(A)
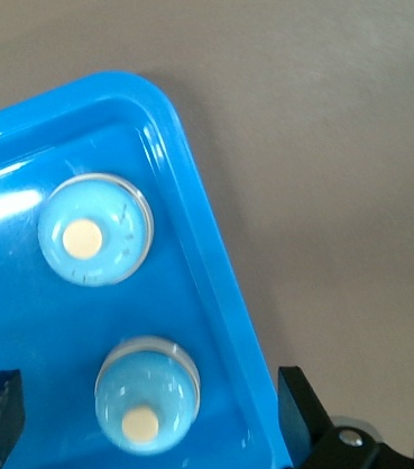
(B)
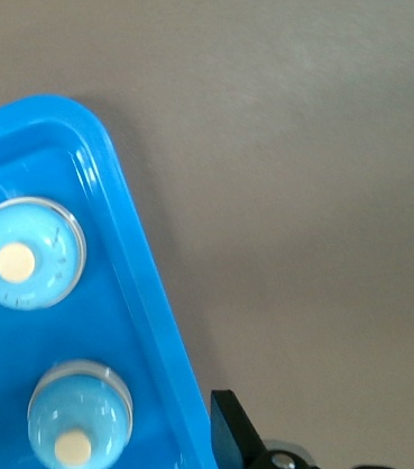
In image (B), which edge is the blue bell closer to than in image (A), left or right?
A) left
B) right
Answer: A
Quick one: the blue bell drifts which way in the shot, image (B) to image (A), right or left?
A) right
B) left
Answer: A
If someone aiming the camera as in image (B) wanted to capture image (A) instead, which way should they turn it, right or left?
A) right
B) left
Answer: B
